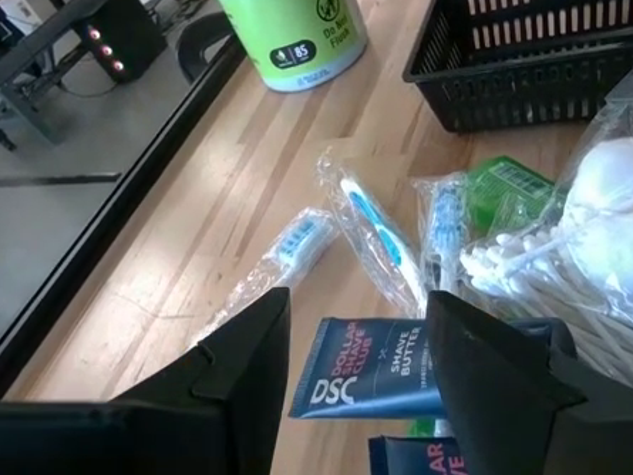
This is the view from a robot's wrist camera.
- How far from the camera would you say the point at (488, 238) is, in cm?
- 16.4 cm
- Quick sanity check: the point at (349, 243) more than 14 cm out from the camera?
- yes
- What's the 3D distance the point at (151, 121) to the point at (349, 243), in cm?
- 267.3 cm
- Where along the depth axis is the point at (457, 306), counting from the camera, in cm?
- 9.5 cm
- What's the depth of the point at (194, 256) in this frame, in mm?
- 325 mm
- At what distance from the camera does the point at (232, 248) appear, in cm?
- 31.4 cm
